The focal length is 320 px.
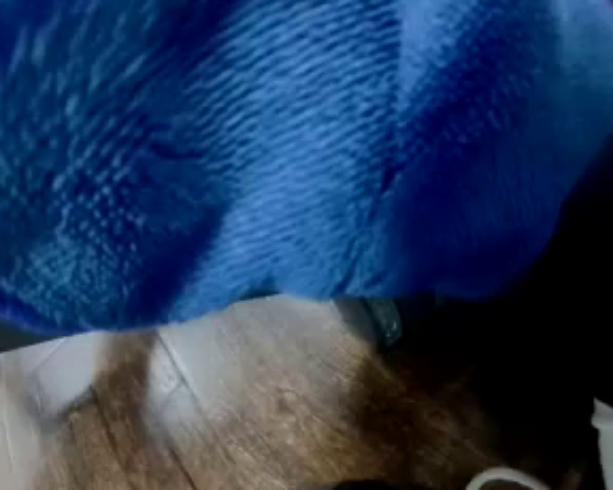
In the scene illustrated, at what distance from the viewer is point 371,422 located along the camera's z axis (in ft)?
0.481

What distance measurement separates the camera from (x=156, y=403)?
0.183 meters

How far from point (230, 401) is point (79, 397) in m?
0.130

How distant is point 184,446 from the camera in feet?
0.522

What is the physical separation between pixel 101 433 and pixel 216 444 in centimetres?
9.1

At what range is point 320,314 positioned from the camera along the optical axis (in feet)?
0.668

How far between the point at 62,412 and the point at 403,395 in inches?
9.69

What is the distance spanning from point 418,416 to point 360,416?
0.031 m

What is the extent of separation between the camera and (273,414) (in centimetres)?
16.3

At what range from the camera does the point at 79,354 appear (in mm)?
228

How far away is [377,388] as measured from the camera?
0.159 m

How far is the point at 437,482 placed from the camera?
0.382 feet

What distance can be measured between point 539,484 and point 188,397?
205 mm

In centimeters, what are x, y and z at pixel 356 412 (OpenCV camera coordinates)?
(2.5, 8.8, 15.3)

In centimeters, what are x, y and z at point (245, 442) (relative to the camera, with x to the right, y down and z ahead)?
(-3.7, 10.6, 15.4)

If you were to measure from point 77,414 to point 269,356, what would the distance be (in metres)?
0.153

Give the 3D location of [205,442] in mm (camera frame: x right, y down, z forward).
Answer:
(-62, 109, 159)

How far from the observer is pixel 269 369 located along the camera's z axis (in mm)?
183
